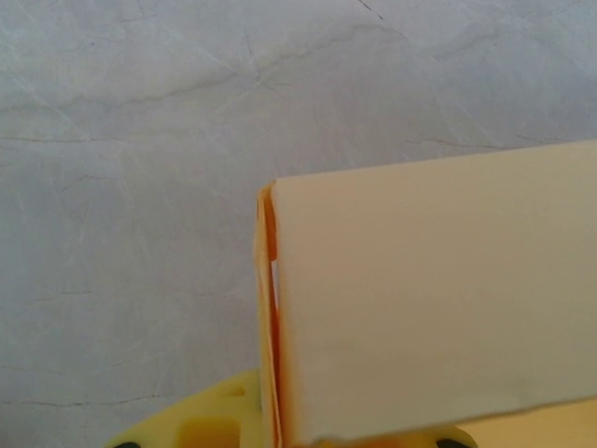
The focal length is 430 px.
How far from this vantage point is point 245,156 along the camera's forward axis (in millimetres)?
165

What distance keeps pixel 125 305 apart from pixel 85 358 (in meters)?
0.020

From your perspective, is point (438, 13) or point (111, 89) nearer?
point (111, 89)

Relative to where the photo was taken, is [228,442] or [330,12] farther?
[330,12]

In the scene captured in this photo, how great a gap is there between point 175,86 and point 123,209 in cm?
5.5

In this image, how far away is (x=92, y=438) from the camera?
0.125 meters

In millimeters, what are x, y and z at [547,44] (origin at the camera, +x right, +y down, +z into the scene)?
(125, -90, 219)

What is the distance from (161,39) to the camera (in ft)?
0.571

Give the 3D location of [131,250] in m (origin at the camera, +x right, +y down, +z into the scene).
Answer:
(-0.058, 0.009, 0.145)

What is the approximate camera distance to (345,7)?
20.0 centimetres

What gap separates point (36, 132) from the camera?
0.495 feet

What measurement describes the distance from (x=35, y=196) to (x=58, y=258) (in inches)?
0.95

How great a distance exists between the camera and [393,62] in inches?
7.69

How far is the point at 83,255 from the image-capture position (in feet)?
0.463

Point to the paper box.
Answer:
(452, 310)

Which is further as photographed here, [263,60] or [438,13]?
[438,13]

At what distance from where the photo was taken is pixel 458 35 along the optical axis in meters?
0.209
